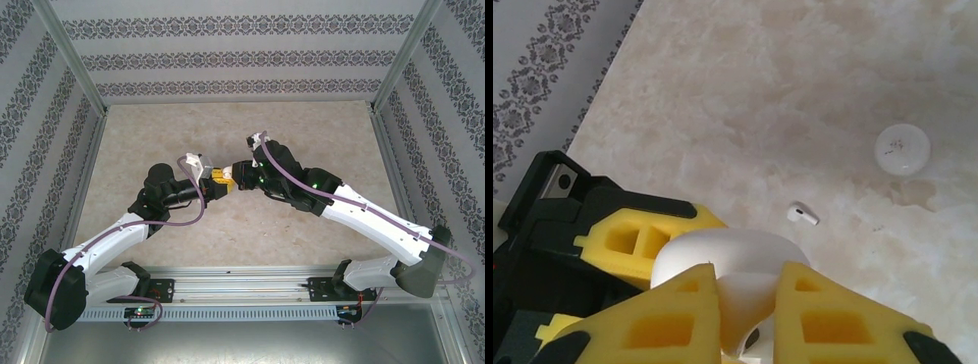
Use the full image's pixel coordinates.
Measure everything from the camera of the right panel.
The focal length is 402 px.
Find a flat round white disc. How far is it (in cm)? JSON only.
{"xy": [901, 148], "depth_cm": 36.1}
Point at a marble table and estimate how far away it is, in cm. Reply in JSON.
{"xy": [847, 41], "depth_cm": 46.0}
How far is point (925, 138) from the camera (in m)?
0.360
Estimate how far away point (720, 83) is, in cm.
53.4
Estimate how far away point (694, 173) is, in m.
0.494
